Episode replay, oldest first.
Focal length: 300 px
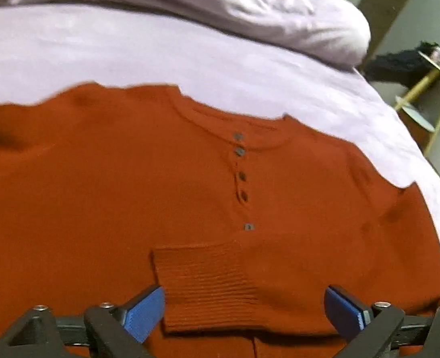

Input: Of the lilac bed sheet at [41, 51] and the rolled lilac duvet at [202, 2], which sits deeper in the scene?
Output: rolled lilac duvet
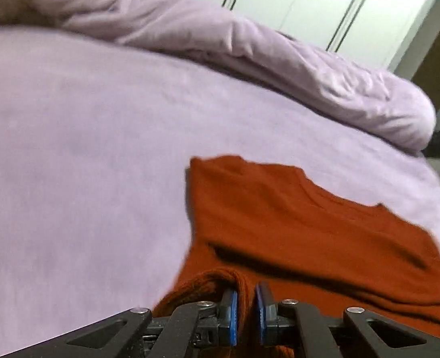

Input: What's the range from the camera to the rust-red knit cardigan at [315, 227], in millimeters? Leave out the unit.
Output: 372
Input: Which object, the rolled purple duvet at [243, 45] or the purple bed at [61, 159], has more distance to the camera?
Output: rolled purple duvet
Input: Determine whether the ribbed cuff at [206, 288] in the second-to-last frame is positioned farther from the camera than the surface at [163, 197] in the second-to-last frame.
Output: No
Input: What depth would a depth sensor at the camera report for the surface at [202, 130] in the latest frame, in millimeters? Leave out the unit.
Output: 503
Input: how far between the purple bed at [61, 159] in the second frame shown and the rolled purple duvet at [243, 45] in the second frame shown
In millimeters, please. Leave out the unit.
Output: 619
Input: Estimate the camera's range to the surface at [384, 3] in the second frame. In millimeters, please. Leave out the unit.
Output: 1657
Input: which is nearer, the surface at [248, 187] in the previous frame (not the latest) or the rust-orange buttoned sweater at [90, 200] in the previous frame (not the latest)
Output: rust-orange buttoned sweater at [90, 200] in the previous frame (not the latest)
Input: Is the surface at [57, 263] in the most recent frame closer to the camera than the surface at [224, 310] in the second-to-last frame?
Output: No
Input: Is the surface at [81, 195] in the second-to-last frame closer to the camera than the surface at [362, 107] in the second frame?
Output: Yes
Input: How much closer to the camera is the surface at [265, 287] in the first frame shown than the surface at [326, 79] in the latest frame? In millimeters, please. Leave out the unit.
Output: 581
